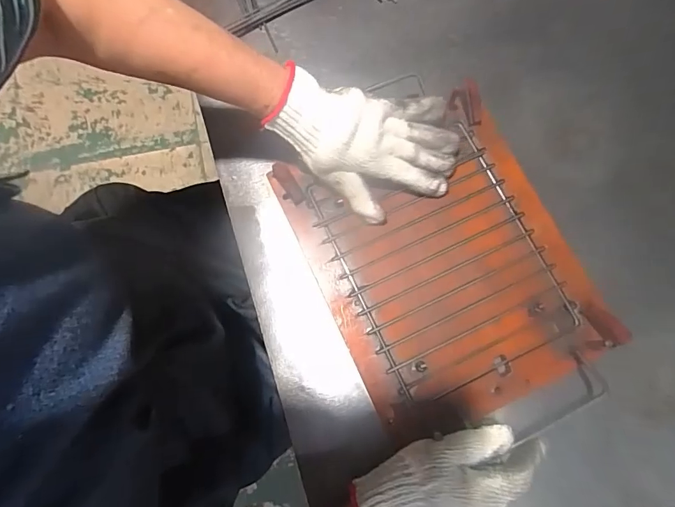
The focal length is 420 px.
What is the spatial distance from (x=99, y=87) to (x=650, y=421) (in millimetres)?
1456

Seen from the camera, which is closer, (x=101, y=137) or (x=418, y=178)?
(x=418, y=178)

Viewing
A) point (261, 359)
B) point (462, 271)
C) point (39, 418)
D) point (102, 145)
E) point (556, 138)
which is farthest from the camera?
point (102, 145)

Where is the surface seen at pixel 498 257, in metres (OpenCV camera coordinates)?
(0.162, 0.004, 0.426)

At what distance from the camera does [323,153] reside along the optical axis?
1.293 feet

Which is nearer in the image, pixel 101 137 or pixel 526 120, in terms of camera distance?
pixel 526 120

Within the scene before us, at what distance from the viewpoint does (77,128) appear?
48.07 inches

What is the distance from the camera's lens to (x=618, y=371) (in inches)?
16.35

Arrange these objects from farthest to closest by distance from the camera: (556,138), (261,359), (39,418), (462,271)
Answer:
1. (261,359)
2. (556,138)
3. (462,271)
4. (39,418)

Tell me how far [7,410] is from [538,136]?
516 mm

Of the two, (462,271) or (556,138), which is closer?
(462,271)

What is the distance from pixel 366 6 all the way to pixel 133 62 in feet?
1.011

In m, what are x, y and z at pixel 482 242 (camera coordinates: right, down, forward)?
(0.147, -0.011, 0.429)

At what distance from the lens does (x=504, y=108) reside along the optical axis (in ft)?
1.573

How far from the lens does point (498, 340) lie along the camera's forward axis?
16.14 inches

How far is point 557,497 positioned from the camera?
390 mm

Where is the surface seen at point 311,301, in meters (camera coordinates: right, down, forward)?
(-0.027, 0.049, 0.439)

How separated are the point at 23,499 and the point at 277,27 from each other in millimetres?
489

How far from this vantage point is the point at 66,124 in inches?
48.17

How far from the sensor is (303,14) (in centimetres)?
50.2

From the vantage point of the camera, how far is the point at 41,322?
22.5 centimetres

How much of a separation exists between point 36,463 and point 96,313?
0.084 m

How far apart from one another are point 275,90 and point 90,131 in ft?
3.614
